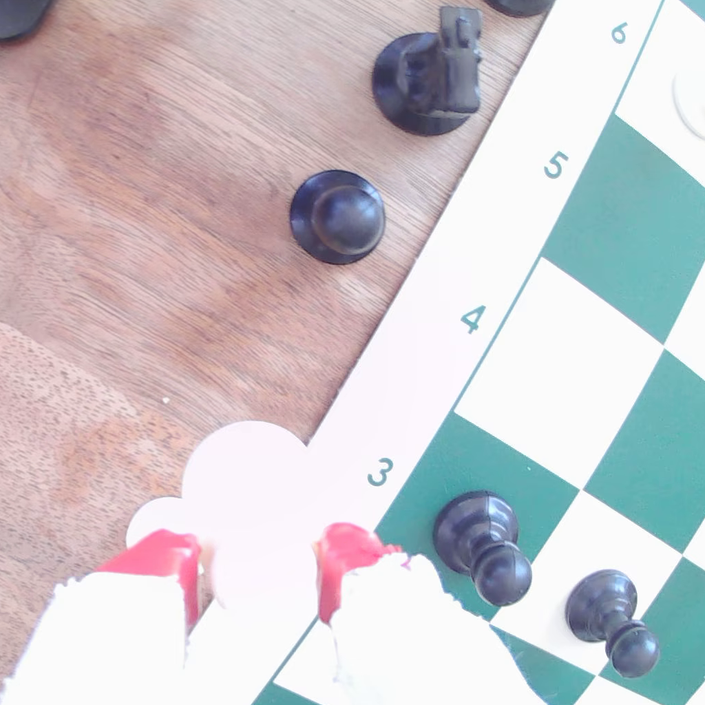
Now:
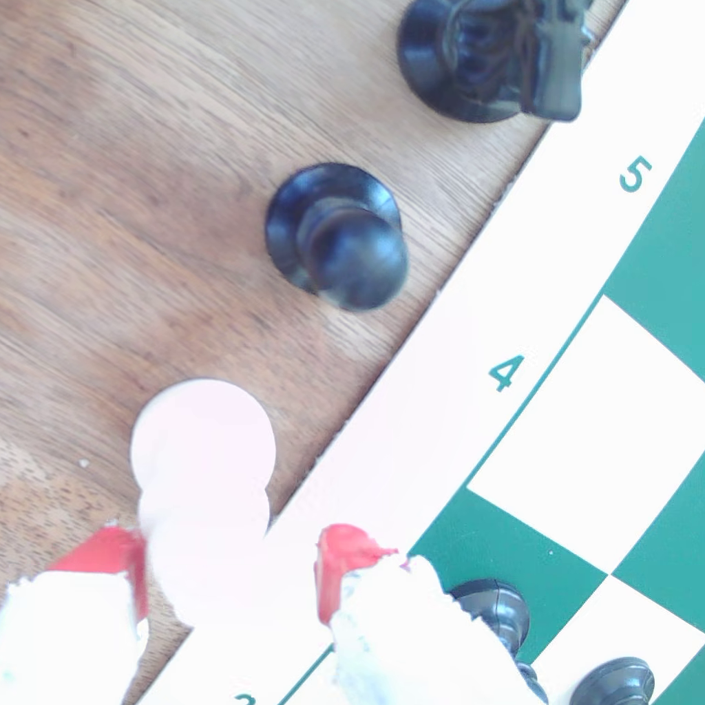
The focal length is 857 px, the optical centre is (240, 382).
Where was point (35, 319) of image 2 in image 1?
[127, 291]
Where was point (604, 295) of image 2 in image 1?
[543, 257]
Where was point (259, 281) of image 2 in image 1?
[288, 257]
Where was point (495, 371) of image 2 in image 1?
[465, 318]
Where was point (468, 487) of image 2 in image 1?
[455, 411]
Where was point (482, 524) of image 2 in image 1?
[470, 443]
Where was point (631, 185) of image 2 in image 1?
[554, 173]
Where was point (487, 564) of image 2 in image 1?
[478, 478]
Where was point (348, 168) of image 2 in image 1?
[343, 172]
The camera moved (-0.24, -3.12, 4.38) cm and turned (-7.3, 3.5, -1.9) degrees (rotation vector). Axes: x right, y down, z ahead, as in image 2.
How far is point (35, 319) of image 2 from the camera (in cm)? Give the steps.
Same point in image 1: (127, 291)
Lens distortion: small
Corrected for the turn = (127, 291) rotated by (7.3, -3.5, 1.9) degrees = (75, 172)
Shift in y = 172 - 319 = -147 px
Pixels from centre = 172 - 382 = -210 px
Depth = (focal length * move down - pixels from centre * move ahead) / shift = (857 * (-3.12) - (-210) * 4.38) / (-147) = (-2673.84 - (-919.8)) / (-147) = -1754.04 / (-147) = 11.9 cm
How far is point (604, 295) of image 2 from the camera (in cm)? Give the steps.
Same point in image 1: (543, 257)
Lens distortion: too large to triangulate
Depth by eye ~ 11.8 cm
